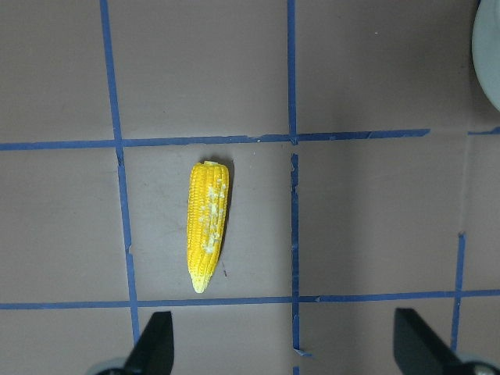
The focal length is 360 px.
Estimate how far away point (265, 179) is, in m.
0.506
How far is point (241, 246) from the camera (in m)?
0.525
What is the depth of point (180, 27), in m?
0.469
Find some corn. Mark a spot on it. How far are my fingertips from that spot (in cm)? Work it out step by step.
Where the fingertips would meet: pixel (280, 318), depth ≈ 16.0 cm
Corn: pixel (208, 183), depth ≈ 46.4 cm
Forward = object depth − fingertip depth = 46.4 − 16.0 = 30.4 cm
Right of the fingertips ≈ -6.8 cm
Down from the fingertips ≈ -6.4 cm
Distance = √(forward² + right² + down²) = √(30.4² + (-6.8)² + (-6.4)²) = 31.8 cm
